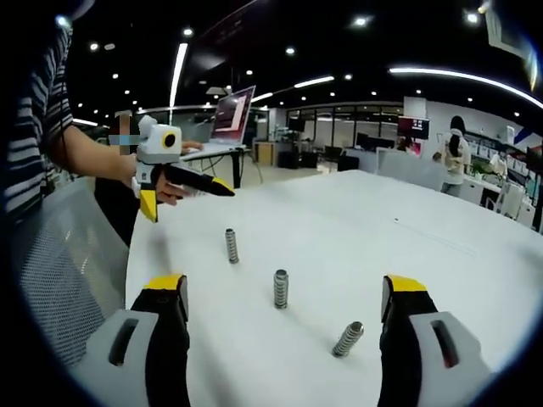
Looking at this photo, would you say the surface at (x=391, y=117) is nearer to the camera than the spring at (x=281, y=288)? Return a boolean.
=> false
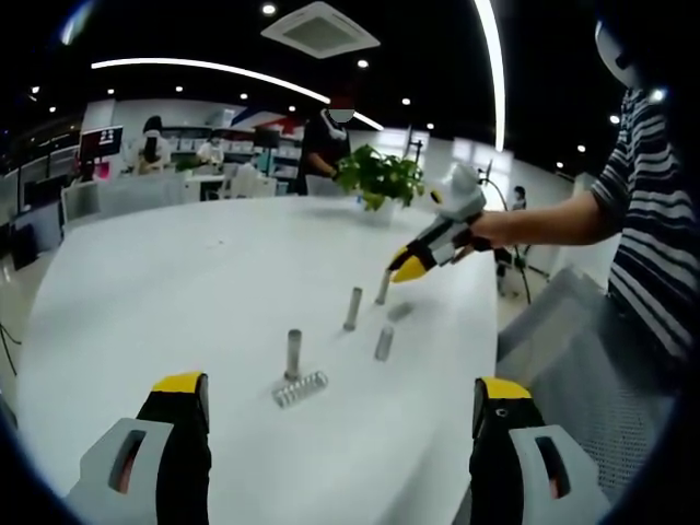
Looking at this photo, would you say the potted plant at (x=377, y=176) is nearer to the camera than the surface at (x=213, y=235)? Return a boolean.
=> false
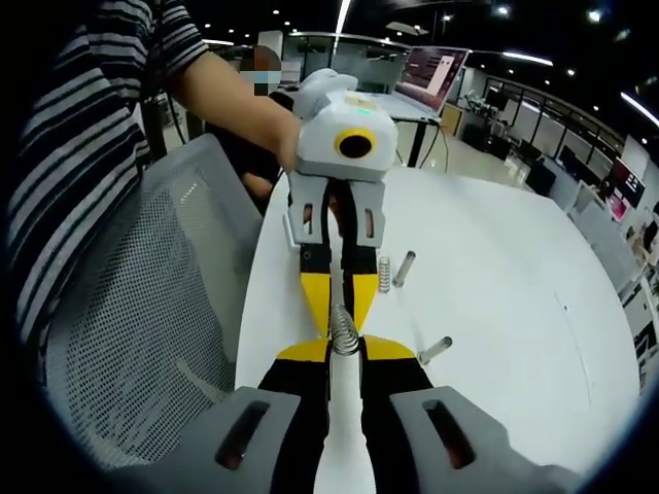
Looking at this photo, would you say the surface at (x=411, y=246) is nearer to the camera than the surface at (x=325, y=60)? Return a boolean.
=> true
